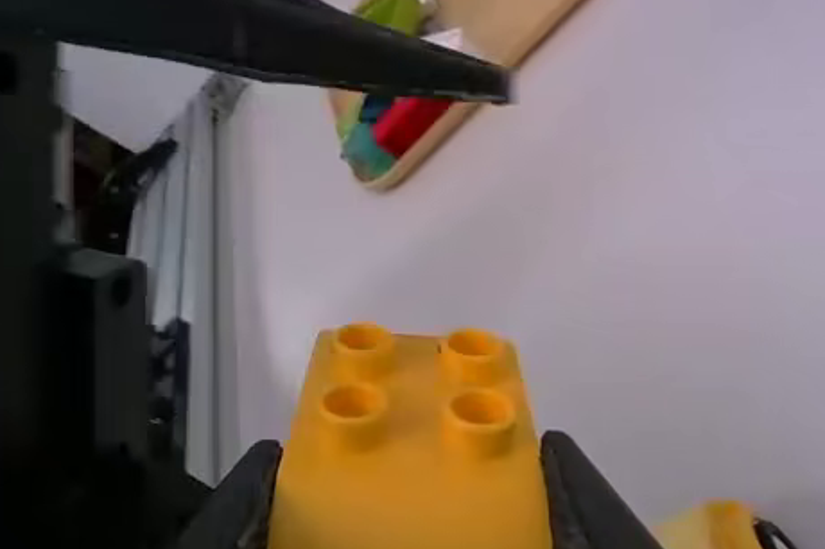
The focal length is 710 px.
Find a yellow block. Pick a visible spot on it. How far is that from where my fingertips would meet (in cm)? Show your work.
Where the fingertips would meet: at (412, 476), depth: about 9.5 cm
Yellow block: at (411, 533), depth: about 7.4 cm
Ahead = object depth - fingertip depth = 7.4 - 9.5 = -2.1 cm
Right of the fingertips: about 0.0 cm
Down from the fingertips: about -0.1 cm
Total distance = sqrt(ahead^2 + right^2 + down^2) = sqrt((-2.1)^2 + 0.0^2 + (-0.1)^2) = 2.1 cm
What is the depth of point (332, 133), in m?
0.597
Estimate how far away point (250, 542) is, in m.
0.070
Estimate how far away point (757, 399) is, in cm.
24.7
